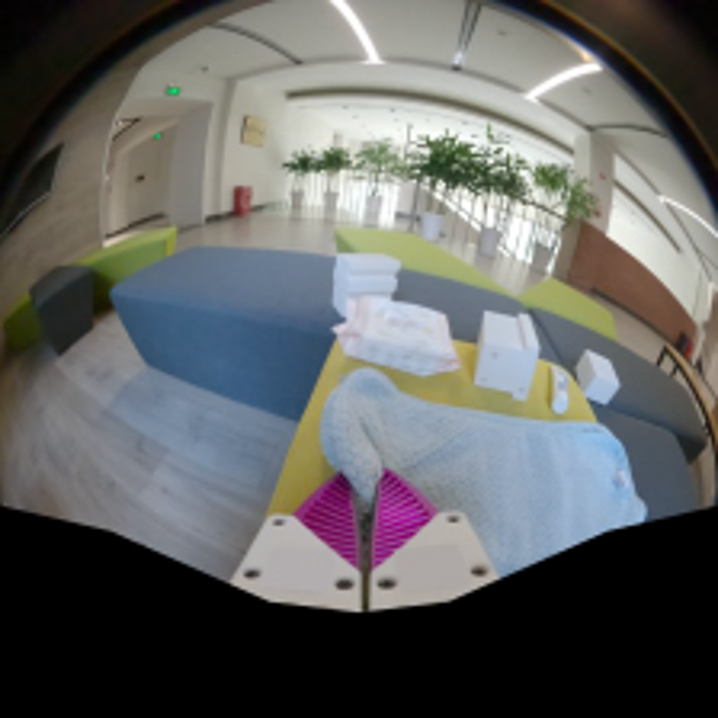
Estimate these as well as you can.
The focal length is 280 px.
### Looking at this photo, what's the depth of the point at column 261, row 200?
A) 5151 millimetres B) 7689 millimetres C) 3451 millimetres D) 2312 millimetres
A

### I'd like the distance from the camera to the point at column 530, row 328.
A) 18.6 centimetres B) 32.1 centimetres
B

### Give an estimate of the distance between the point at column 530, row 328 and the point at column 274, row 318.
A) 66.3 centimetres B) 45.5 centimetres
B

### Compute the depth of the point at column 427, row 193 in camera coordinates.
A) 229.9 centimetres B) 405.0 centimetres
B

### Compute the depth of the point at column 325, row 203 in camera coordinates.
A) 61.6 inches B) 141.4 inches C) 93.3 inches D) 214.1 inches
D

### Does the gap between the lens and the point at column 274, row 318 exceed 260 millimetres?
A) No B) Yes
B

